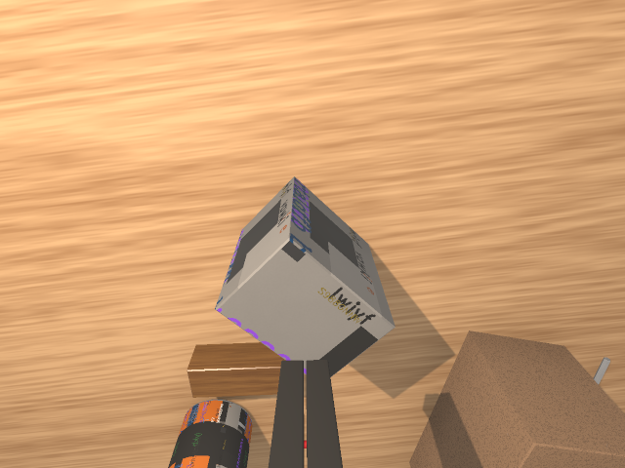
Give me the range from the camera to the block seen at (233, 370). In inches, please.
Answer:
10.4in.
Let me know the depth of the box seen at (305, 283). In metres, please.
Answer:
0.168m.
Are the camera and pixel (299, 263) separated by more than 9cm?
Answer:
Yes.
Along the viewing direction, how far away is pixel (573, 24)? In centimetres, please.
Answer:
20.5cm.
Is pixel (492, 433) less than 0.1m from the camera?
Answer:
No.
